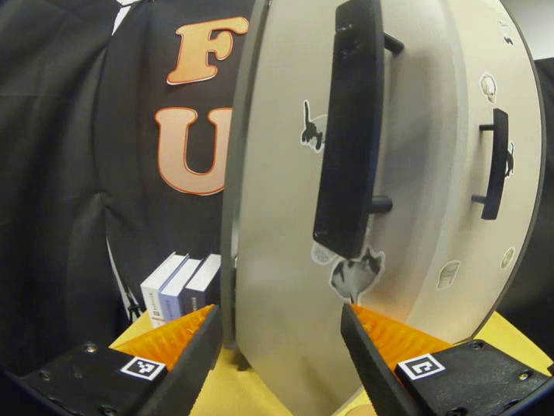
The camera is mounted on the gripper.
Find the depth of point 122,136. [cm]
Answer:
71.3 cm
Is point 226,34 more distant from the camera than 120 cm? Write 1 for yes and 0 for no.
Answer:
0
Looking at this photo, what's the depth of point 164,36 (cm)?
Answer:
63.3 cm
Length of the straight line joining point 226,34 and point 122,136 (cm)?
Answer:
53.7 cm
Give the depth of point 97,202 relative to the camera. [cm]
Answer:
71.7 cm
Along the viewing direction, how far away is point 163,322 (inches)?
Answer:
15.4 in
